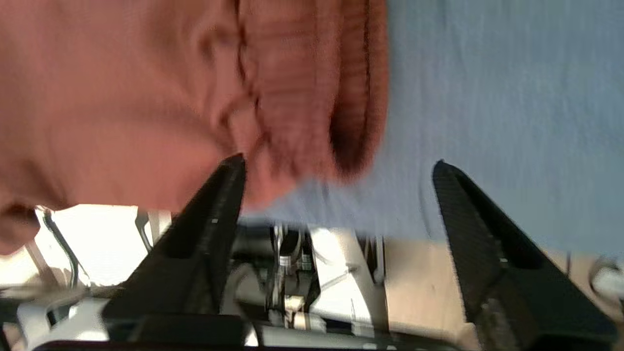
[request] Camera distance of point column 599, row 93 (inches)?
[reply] 5.1
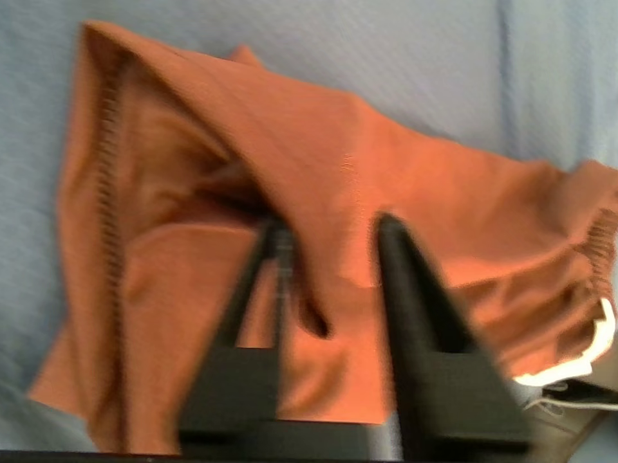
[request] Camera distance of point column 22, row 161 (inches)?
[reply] 5.8
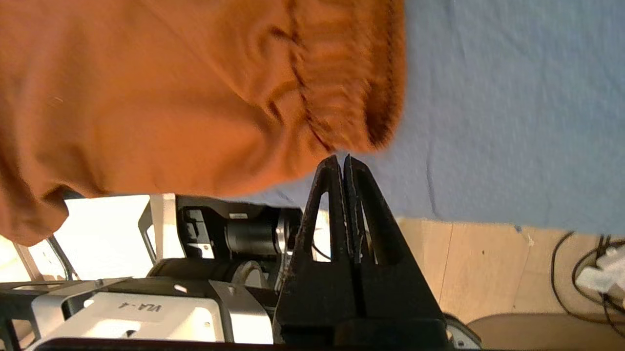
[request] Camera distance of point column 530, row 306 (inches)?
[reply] 35.9
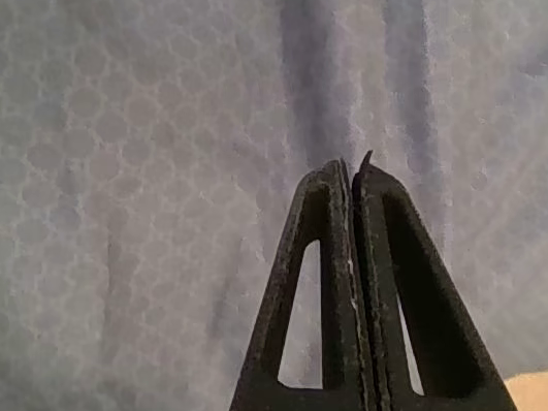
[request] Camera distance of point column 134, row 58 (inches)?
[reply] 6.4
